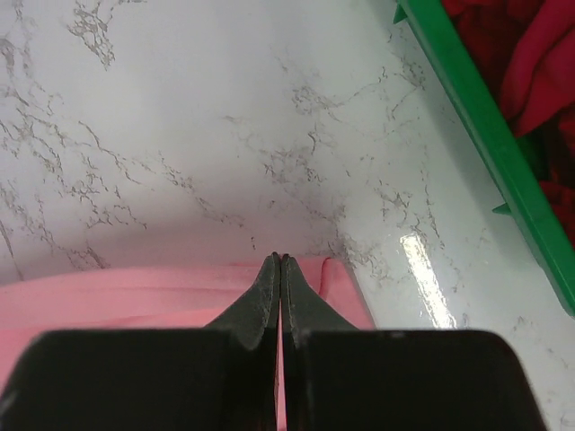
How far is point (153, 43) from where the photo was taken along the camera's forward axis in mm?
250

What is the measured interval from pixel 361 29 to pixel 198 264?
0.192 meters

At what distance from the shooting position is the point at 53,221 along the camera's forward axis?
11.03 inches

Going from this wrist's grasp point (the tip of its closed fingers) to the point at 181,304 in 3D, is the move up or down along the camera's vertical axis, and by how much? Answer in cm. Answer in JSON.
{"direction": "down", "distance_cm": 4.1}

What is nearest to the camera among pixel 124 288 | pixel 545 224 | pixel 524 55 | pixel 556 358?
pixel 524 55

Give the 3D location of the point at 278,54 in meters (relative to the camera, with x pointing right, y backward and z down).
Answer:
(-0.005, -0.231, -0.107)

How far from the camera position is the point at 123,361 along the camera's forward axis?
0.032 metres

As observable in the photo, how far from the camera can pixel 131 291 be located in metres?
0.251

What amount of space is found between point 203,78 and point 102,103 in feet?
0.273

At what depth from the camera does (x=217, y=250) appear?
25.1 cm

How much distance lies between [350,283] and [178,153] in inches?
5.96

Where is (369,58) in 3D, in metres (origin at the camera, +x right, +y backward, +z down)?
(0.053, -0.219, -0.099)

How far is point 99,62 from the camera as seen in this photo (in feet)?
0.855

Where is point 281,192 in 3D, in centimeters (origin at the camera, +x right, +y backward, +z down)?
(-0.3, -23.8, -1.6)

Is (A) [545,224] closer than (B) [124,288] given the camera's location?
Yes

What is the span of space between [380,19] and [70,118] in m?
0.237

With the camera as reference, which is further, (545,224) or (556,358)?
(556,358)

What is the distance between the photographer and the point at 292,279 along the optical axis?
115 millimetres

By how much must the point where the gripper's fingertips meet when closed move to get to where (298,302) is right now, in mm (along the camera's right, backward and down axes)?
(5, 54, 2)

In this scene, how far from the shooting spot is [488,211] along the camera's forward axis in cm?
21.1

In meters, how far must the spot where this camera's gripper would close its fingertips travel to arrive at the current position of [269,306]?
0.057

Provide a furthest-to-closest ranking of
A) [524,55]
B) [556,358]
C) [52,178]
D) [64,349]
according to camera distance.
[52,178] → [556,358] → [524,55] → [64,349]

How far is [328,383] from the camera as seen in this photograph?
1.22 inches

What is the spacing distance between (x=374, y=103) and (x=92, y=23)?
0.708 feet

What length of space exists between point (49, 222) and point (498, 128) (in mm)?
314

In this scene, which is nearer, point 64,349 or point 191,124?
point 64,349

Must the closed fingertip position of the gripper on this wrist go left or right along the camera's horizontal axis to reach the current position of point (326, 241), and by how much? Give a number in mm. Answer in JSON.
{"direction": "right", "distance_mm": 29}
